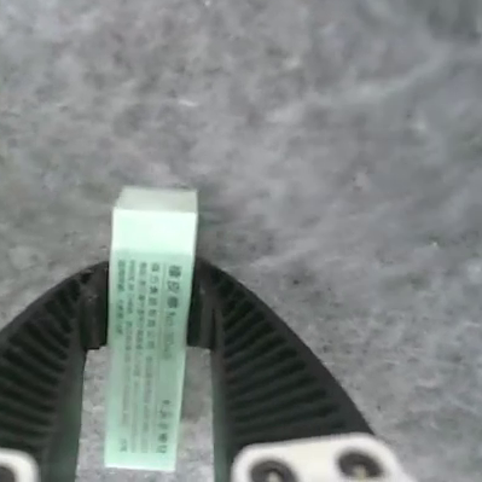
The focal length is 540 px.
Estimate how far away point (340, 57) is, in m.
0.104
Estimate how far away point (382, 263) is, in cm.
11.8
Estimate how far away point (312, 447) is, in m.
0.077
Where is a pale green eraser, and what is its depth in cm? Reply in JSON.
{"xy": [152, 266], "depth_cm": 10.8}
